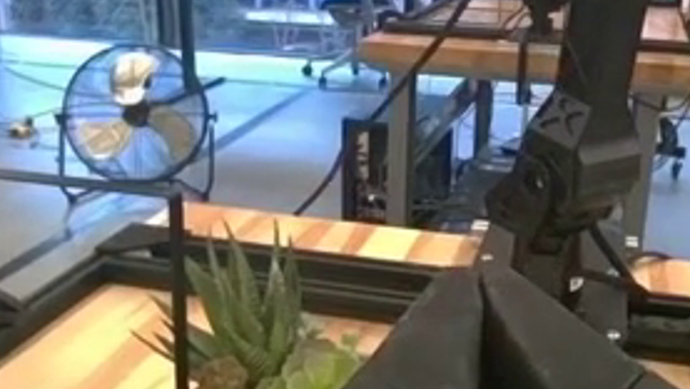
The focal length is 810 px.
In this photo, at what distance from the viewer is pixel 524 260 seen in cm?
58.7

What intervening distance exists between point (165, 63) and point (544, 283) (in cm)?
292.7

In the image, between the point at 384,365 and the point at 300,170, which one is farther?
the point at 300,170

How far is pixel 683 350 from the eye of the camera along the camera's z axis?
0.563 metres

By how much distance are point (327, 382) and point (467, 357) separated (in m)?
0.355

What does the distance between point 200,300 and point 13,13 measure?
5.240 metres

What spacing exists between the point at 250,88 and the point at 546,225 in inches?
155.26

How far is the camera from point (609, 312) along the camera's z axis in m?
0.582

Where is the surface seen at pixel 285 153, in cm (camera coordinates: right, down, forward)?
(-25.1, -18.0, 353.4)

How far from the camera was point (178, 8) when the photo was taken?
14.542 ft

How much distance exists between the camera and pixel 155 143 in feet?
10.450

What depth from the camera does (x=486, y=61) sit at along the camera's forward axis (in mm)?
1776

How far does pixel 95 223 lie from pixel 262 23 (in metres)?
1.817

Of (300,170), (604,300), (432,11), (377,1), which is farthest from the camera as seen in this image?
(377,1)

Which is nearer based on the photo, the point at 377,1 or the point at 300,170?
the point at 300,170

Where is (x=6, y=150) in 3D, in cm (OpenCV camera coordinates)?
(-146.4, -19.3, 363.0)

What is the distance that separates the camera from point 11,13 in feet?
16.941

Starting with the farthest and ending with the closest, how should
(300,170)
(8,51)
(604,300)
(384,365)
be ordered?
(8,51) > (300,170) > (604,300) > (384,365)

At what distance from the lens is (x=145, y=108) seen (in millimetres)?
3205

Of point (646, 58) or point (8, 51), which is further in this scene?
point (8, 51)

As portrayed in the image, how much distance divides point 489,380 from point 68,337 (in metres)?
0.575

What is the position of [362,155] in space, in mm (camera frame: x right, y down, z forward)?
(58, -120, 2480)

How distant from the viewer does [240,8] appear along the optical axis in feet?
14.669
